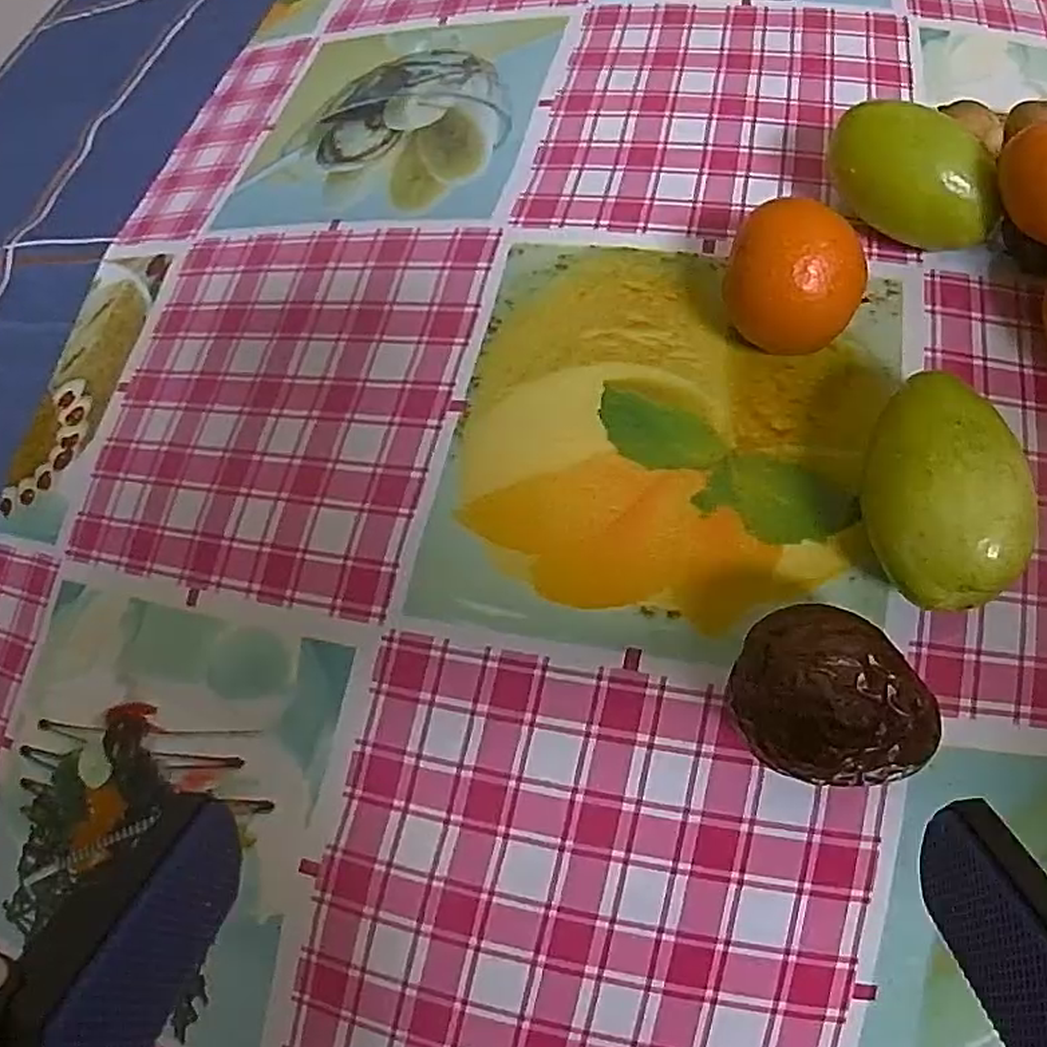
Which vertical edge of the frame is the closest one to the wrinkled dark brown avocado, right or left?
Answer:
Right
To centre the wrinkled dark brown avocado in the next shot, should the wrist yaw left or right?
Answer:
Right
